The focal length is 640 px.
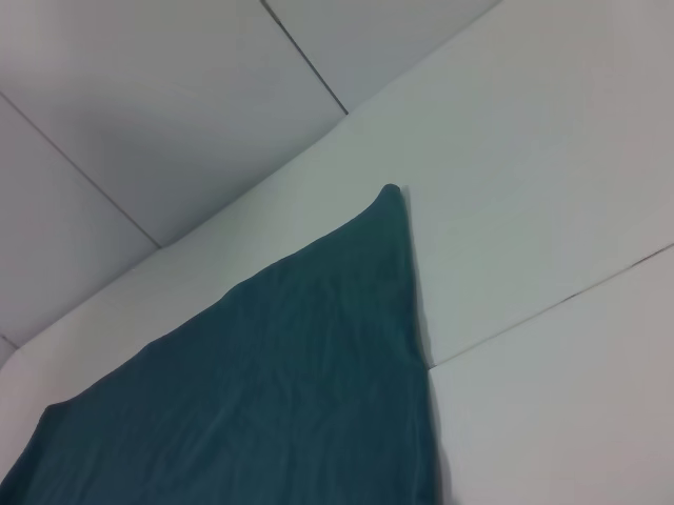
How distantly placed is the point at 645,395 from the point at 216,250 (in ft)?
2.13

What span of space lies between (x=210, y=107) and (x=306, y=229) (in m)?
0.30

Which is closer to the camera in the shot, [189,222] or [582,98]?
[582,98]

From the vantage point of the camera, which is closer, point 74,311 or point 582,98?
point 582,98

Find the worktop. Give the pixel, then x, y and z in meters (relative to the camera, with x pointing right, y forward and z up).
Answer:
[547,210], at (0.142, 0.448, 0.031)

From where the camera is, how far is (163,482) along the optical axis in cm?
50.6

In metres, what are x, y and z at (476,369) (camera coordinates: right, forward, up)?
(0.078, 0.375, -0.067)

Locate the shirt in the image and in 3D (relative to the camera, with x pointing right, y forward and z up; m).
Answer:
(262, 389), at (-0.064, 0.511, -0.108)

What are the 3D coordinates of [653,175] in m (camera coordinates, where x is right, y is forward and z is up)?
(0.195, 0.405, 0.051)

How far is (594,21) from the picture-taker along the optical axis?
2.061 feet

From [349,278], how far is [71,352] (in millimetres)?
579

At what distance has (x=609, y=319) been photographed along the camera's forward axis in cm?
34.0

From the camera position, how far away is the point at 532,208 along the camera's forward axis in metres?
0.46

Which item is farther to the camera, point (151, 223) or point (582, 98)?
point (151, 223)

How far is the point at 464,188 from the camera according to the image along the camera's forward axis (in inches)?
21.42

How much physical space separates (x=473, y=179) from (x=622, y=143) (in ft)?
0.42

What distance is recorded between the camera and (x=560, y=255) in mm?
403

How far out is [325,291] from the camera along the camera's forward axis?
1.850 ft

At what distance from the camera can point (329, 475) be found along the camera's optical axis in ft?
1.27
